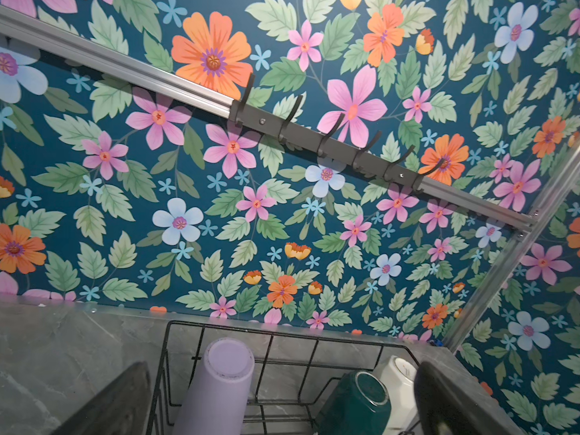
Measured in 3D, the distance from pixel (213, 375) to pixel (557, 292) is 818 millimetres.
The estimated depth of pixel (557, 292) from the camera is 657 millimetres.
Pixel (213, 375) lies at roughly 282 millimetres from the camera.
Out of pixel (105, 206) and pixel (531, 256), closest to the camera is pixel (105, 206).
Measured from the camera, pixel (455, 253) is 720 millimetres away.
